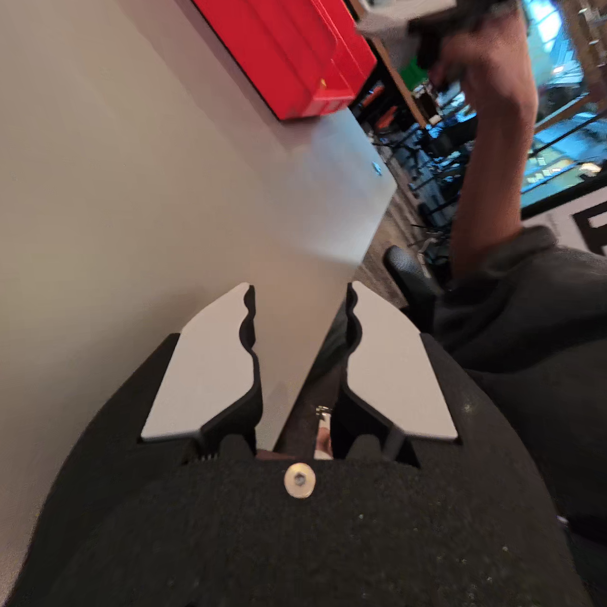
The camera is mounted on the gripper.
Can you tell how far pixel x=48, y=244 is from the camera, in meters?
It's about 0.128 m away.
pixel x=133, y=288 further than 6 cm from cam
yes
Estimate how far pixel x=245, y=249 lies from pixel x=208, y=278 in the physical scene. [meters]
Just about 0.048 m.
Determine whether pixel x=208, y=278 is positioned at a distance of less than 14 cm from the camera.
no
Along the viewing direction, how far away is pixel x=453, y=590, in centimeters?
That's 3.7 cm.
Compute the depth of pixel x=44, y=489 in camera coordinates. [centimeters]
That's 10.1 cm.
